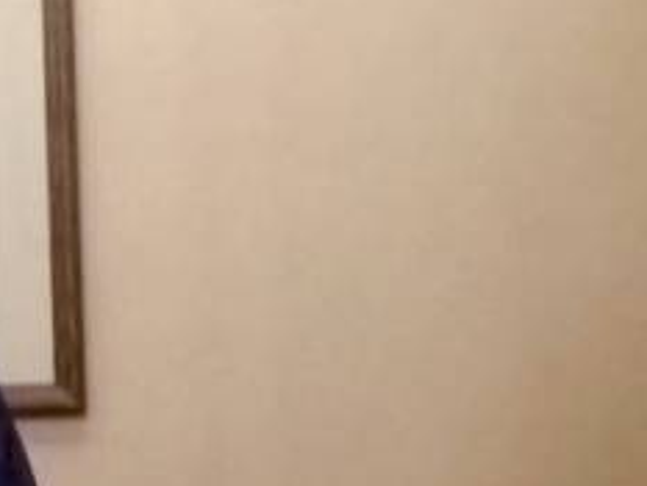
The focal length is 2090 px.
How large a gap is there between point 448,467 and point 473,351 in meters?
0.12

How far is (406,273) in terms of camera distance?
2.04 m

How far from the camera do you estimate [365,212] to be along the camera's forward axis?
203 cm

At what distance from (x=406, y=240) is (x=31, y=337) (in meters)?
0.38

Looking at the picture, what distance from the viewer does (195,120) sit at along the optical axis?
1.98 meters

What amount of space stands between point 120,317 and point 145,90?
0.71 feet

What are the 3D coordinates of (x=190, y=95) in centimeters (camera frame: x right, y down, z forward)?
(-13, -14, 197)

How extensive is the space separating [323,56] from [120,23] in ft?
0.65

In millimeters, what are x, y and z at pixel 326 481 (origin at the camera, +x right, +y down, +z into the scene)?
(2, 230, 2031)

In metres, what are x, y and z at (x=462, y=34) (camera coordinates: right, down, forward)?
(0.13, -0.20, 2.04)

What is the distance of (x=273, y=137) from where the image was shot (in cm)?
200

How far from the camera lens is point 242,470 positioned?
6.60ft

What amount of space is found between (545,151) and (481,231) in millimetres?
101

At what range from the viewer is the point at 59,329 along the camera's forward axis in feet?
6.38

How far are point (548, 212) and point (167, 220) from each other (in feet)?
1.24

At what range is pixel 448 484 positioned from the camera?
2.07 meters

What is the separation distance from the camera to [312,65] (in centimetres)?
200

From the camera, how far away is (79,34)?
1.94 meters
